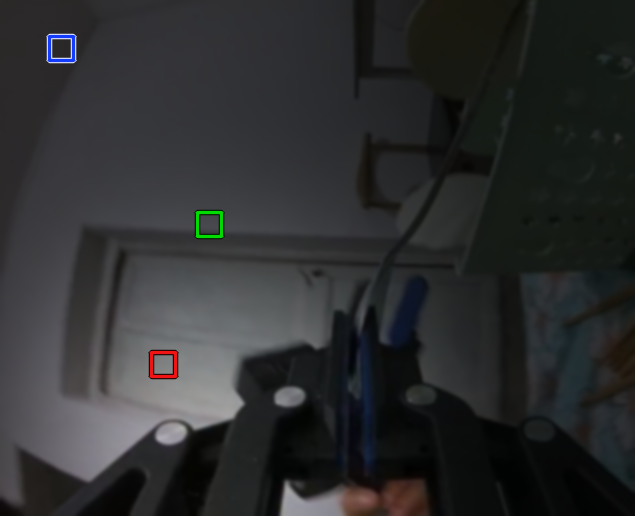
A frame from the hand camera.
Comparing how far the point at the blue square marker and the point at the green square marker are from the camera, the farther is the point at the blue square marker.
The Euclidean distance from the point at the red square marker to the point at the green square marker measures 0.76 meters.
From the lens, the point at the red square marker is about 1.78 meters away.
